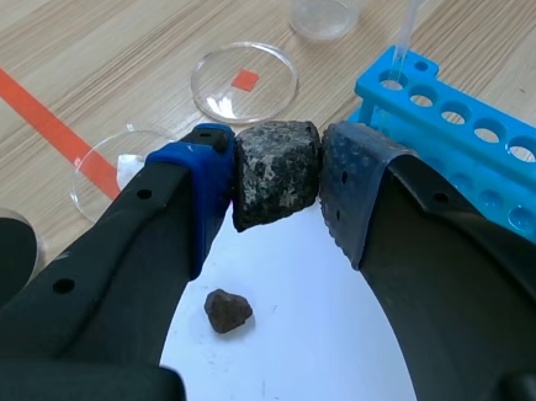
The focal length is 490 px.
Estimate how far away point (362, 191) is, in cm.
11.9
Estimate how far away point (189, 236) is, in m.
0.118
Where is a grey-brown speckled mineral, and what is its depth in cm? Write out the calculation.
Position in the image: (277, 153)
Edge pixels: (277, 122), (277, 219)
Span in pixels = 219 - 122 = 97 px
Actual span ≈ 2.9 cm
Depth = focal length * actual span / span in pixels = 490 * 2.9 / 97 = 14.6 cm
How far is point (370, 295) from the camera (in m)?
0.309
